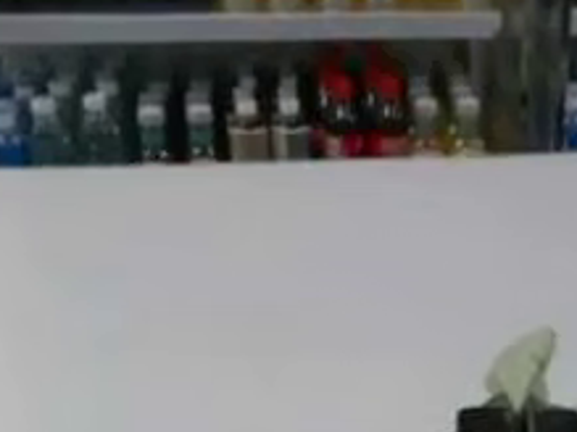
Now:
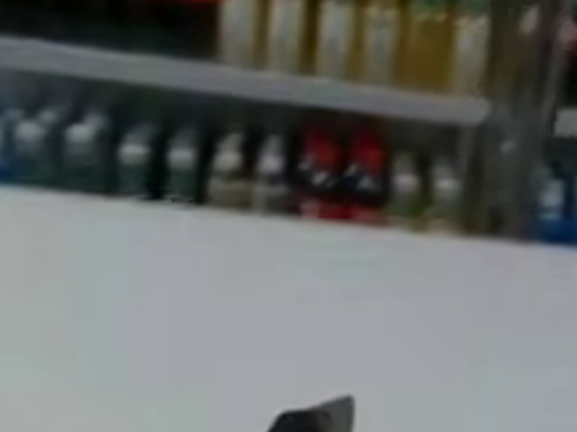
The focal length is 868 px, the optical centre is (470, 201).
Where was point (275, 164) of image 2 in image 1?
[293, 106]
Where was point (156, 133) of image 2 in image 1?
[169, 90]
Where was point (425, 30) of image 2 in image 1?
out of view
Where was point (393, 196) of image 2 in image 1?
[416, 121]
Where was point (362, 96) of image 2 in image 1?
[370, 23]
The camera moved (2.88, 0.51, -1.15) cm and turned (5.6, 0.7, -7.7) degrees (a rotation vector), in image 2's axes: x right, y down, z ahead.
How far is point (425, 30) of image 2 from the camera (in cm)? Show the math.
In image 1: out of view, so can't triangulate
Depth ~ 137.7 cm
